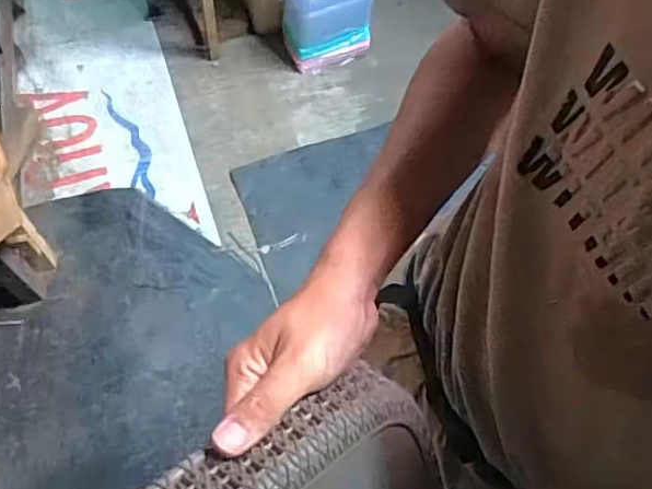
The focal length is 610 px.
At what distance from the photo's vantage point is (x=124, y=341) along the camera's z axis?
140.3cm

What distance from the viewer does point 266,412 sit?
318 mm

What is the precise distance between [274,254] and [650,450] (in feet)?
3.983

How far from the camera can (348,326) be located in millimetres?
355

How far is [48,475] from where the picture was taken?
1278 millimetres

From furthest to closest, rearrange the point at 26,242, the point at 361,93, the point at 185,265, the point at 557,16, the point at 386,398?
the point at 361,93 > the point at 185,265 > the point at 26,242 > the point at 386,398 > the point at 557,16

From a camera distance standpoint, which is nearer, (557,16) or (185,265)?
(557,16)

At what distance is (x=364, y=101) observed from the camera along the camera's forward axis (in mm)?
1708

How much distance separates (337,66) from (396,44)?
0.201 m

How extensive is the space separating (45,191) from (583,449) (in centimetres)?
145.6

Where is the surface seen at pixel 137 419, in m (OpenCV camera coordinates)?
(-0.422, 0.389, 1.330)

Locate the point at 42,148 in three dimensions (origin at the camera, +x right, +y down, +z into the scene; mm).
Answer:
(-747, -252, 1548)

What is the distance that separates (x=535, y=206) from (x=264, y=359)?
170 mm

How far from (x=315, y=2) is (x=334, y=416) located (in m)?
1.403

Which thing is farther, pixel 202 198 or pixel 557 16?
pixel 202 198

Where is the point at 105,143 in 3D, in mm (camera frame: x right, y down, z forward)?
(-591, -269, 1588)

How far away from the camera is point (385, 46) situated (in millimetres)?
1790

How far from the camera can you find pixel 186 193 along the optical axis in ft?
5.083

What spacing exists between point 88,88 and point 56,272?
0.541m

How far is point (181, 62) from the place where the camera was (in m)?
1.696

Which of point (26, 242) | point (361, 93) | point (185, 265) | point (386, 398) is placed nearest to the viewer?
point (386, 398)

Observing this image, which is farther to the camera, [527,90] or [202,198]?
[202,198]

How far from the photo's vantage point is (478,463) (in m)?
0.465
